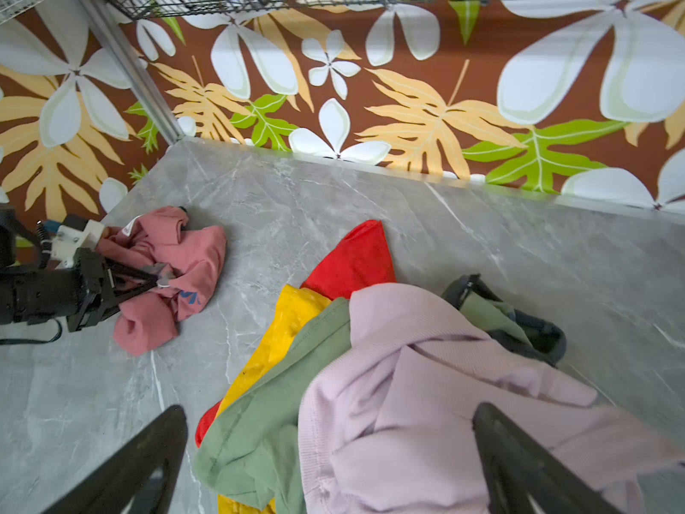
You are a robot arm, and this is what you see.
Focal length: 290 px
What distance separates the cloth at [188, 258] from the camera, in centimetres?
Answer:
43.5 centimetres
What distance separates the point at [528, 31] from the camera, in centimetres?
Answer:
34.2 centimetres
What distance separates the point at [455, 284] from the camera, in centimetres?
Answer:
29.7 centimetres
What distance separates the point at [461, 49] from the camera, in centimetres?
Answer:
37.9 centimetres
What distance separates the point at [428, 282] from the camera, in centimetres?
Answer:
40.8 centimetres
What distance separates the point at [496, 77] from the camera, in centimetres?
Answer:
38.8 centimetres
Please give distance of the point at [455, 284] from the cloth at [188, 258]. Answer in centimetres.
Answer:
38.0 centimetres
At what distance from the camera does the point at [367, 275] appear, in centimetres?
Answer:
38.7 centimetres
